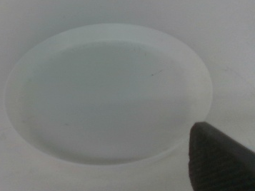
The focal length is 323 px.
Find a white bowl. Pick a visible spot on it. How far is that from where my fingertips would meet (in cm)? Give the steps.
Where the fingertips would meet: pixel (93, 151), depth ≈ 11.9 cm
White bowl: pixel (108, 92), depth ≈ 30.8 cm
Ahead = object depth - fingertip depth = 30.8 - 11.9 = 18.9 cm
Right of the fingertips ≈ 2.1 cm
Down from the fingertips ≈ -0.7 cm
Distance = sqrt(ahead^2 + right^2 + down^2) = sqrt(18.9^2 + 2.1^2 + (-0.7)^2) = 19.0 cm
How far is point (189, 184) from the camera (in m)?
0.228
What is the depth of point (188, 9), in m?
0.416
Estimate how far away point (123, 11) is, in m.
0.428
